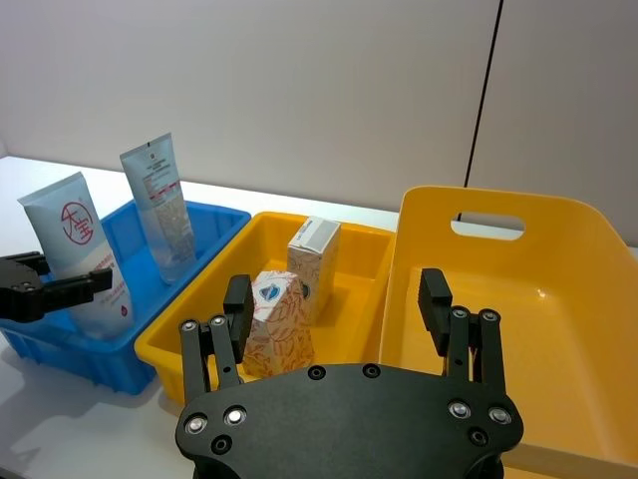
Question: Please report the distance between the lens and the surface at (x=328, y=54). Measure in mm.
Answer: The surface at (x=328, y=54) sits about 509 millimetres away.

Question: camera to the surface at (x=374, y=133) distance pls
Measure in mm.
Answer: Roughly 545 millimetres from the viewpoint.

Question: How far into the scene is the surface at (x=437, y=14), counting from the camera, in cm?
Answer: Looks like 45 centimetres.

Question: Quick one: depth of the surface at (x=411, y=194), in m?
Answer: Around 0.41 metres.

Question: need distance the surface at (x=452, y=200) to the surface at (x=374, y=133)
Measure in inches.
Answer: Best guess: 7 inches.

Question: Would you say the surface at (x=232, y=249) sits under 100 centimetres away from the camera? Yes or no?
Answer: yes

